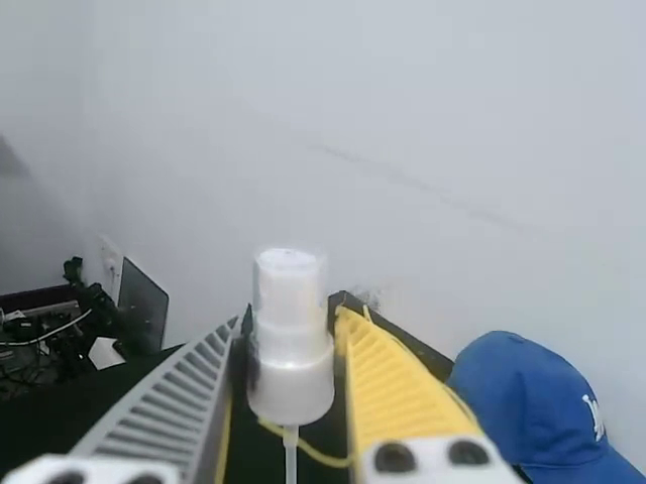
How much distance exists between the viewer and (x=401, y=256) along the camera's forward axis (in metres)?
0.750

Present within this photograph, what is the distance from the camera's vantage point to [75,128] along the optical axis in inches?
65.46

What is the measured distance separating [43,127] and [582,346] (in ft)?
5.716

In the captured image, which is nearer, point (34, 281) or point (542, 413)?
point (542, 413)

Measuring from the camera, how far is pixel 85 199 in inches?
68.40

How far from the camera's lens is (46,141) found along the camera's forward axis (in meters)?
1.655

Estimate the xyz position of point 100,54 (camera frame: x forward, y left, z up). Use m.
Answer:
(1.500, 0.685, 0.591)

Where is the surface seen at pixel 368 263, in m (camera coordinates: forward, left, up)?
(0.799, -0.100, -0.047)

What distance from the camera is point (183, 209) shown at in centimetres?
123.8

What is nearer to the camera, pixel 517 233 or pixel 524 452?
pixel 524 452

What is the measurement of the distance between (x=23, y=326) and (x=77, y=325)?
226 millimetres

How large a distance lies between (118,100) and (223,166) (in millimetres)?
590

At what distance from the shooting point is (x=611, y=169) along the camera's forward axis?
533 millimetres

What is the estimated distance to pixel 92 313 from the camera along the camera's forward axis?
175.1 centimetres

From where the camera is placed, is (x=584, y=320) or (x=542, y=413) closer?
(x=542, y=413)

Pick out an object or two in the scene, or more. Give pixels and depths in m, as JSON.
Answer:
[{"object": "blue cap", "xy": [524, 403], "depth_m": 0.497}]

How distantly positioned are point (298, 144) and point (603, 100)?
1.691 feet

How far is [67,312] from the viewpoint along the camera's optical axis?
6.217 feet
